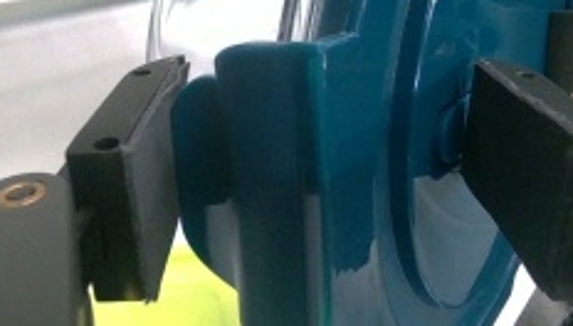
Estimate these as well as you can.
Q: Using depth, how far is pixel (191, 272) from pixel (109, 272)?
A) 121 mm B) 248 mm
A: B)
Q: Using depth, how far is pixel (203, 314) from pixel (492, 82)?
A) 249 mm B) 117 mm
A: A)
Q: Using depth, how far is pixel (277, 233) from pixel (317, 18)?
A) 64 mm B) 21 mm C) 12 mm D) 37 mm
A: D)
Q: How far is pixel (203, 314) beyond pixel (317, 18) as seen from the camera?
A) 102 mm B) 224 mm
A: B)
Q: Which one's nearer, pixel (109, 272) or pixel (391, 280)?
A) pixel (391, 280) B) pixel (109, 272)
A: B)
